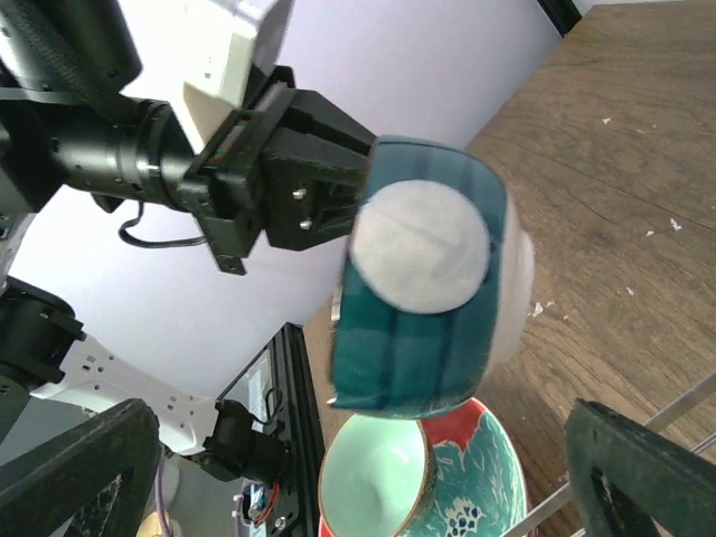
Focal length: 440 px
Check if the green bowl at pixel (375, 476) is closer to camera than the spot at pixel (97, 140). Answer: No.
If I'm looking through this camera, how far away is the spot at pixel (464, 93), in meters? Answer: 0.741 m.
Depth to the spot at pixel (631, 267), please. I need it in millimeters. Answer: 390 mm.
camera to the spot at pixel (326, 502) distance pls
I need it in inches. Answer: 14.7 in.
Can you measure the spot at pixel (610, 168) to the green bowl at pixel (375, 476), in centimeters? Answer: 40.0 cm.
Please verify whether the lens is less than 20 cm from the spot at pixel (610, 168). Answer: No.
